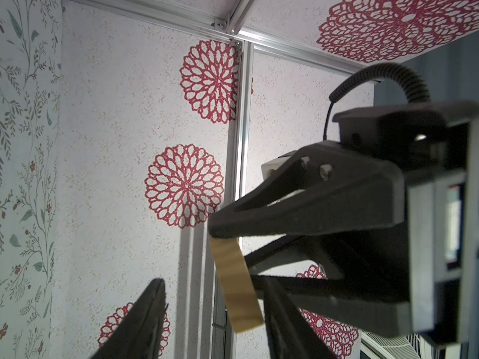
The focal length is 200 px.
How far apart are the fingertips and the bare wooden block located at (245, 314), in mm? 18 mm
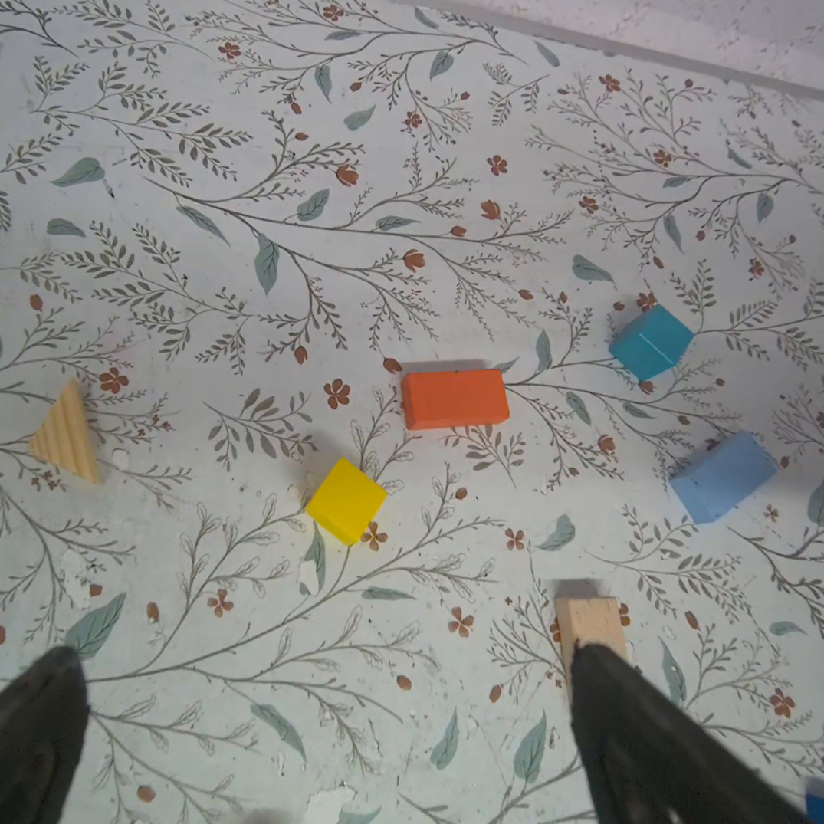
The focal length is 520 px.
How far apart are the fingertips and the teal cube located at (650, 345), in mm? 313 mm
